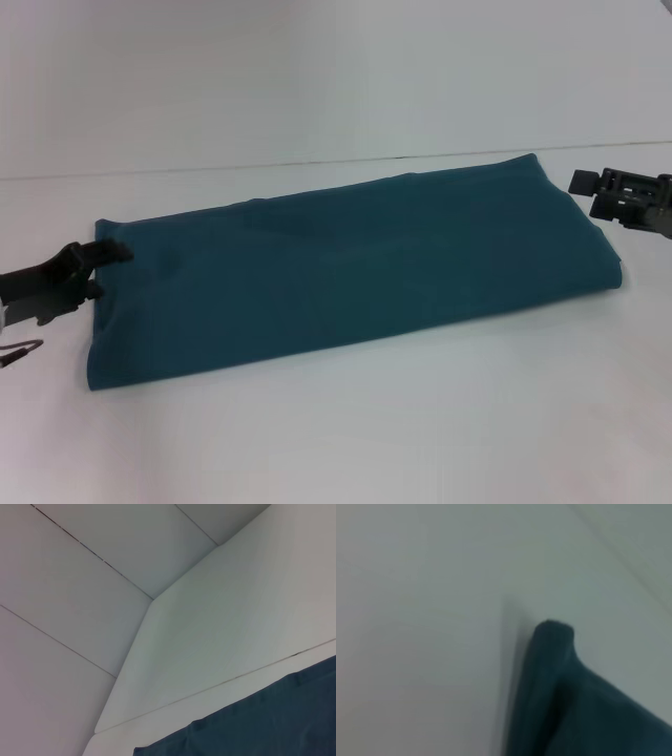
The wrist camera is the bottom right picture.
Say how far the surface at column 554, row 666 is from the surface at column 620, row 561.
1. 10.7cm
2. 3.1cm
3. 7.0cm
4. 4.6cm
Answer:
1
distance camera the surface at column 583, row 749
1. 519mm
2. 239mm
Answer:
2
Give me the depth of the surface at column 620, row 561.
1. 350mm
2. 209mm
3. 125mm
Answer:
1
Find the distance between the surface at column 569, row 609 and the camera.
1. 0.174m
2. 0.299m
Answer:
2
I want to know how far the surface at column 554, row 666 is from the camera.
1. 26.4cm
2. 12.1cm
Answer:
1
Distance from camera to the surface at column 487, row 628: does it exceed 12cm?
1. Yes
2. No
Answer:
1
